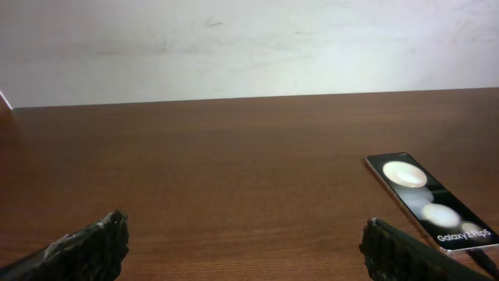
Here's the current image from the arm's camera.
Is it an upward or downward move in the gripper's image to point at the black phone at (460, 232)? Use a full sentence.
Answer: Per the wrist feed, pointing the jaws at the black phone needs a move down.
How should I move, left or right, to get my gripper in line with the black phone? Use a full sentence.
Answer: Relative to the gripper, the black phone is on the right.
What depth does the camera see the black phone at? Use a full sentence.
Answer: From where the picture was taken, the black phone is about 27.7 cm away.
